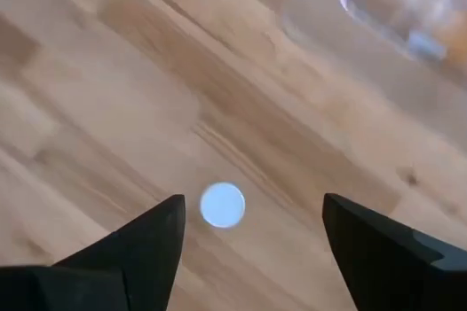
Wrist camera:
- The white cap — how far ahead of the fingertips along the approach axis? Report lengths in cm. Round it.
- 10 cm
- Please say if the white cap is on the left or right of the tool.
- left
